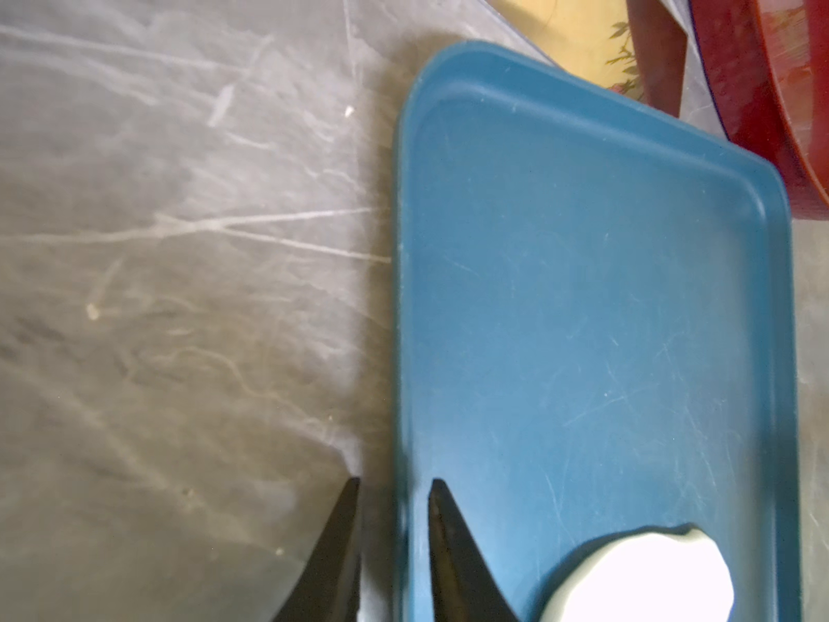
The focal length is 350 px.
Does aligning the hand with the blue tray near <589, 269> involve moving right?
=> Yes
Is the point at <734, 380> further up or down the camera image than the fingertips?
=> Up
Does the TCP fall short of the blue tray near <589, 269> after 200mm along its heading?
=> No
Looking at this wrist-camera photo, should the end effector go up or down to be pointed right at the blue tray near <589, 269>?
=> up
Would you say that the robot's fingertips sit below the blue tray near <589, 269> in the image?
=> Yes
